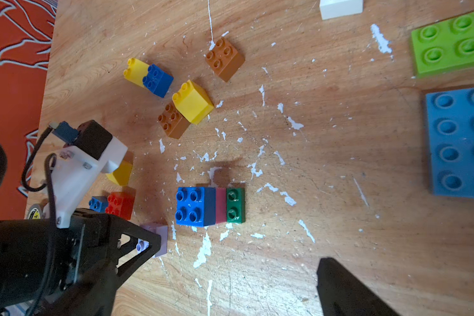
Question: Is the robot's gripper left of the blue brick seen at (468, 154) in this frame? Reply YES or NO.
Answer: YES

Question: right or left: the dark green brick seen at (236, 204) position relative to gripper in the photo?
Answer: Right

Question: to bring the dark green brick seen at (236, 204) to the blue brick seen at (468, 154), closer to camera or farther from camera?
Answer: Closer

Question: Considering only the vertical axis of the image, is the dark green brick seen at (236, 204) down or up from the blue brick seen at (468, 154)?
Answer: Down

